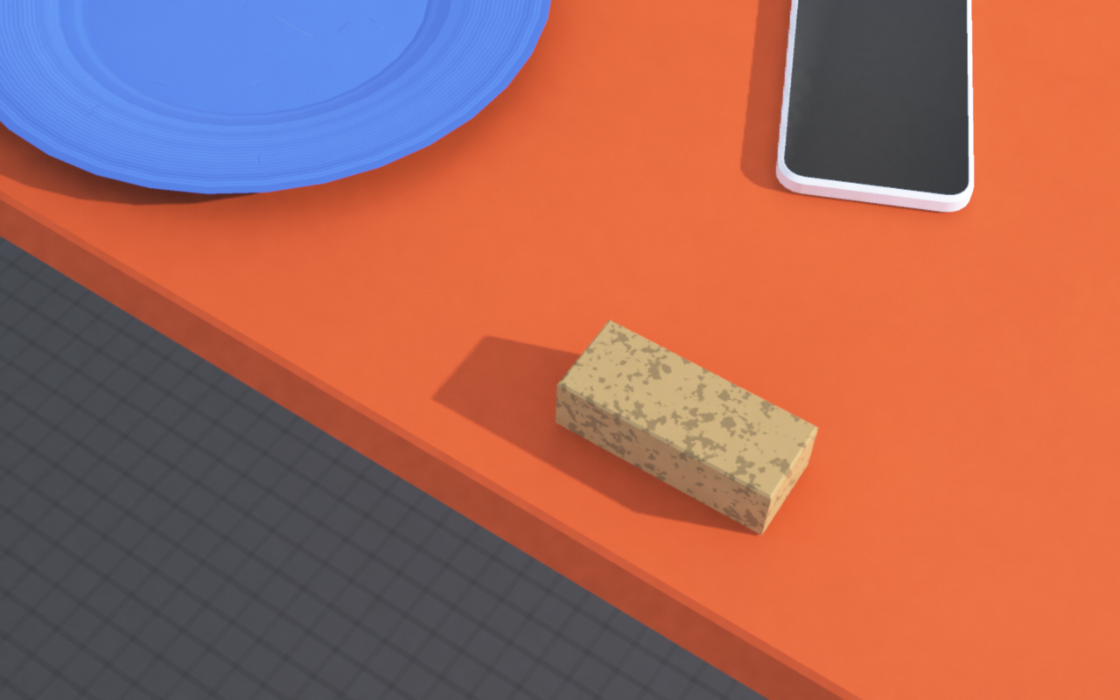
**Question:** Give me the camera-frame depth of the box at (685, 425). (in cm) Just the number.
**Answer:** 46.6

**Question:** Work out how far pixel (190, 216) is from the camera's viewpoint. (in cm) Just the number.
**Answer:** 54.0

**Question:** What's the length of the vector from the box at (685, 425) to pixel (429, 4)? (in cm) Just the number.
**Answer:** 22.8

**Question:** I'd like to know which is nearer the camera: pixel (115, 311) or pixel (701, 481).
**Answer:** pixel (701, 481)

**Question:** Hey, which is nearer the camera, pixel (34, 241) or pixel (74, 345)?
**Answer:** pixel (34, 241)

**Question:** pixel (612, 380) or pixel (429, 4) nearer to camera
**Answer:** pixel (612, 380)

